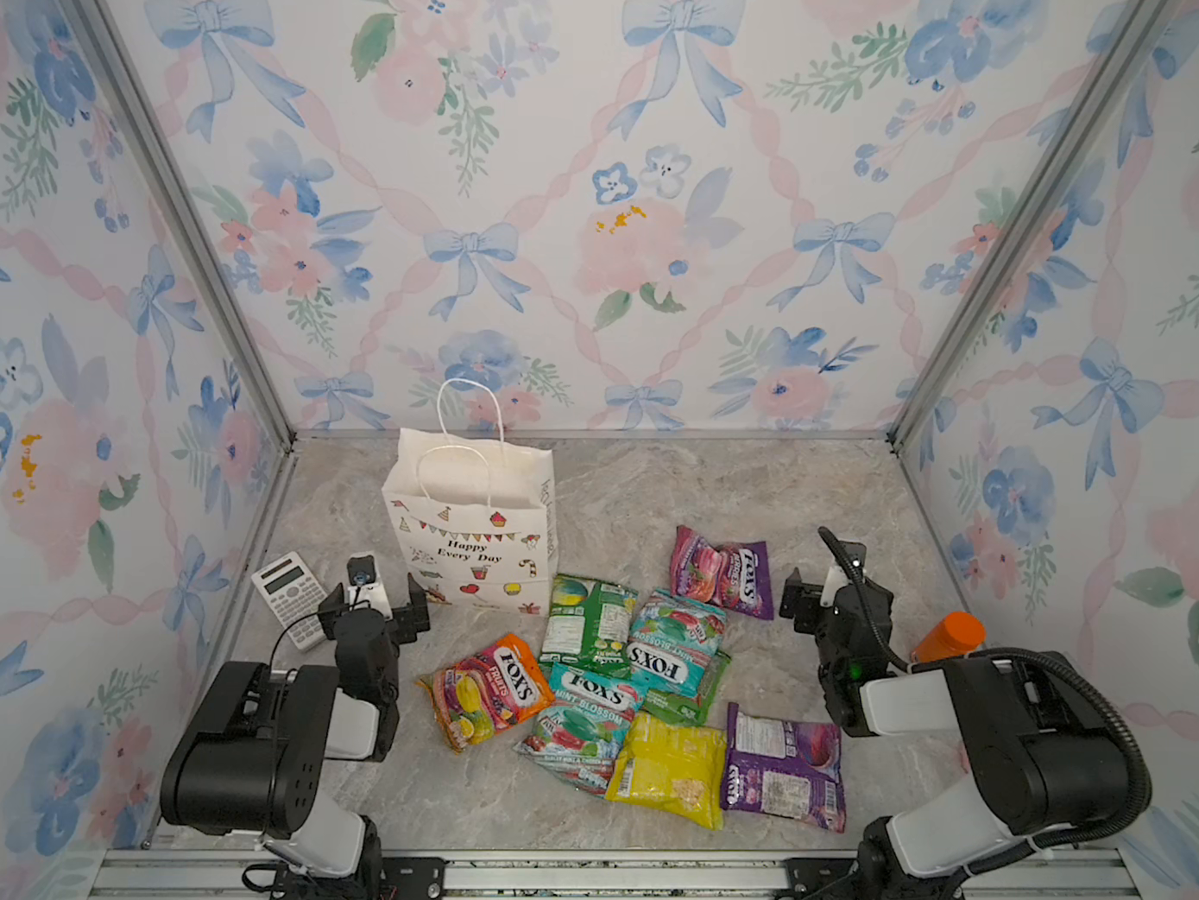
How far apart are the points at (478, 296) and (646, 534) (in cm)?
48.0
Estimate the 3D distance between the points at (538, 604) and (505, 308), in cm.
48.7
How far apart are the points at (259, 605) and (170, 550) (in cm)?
15.3
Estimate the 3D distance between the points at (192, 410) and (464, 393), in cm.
44.9
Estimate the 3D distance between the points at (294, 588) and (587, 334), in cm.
63.2
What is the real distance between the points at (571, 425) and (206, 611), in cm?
70.8
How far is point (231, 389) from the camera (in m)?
1.097
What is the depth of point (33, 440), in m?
0.652
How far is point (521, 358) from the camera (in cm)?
114.5
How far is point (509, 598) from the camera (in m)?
0.930
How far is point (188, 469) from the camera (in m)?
0.966
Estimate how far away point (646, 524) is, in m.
1.104
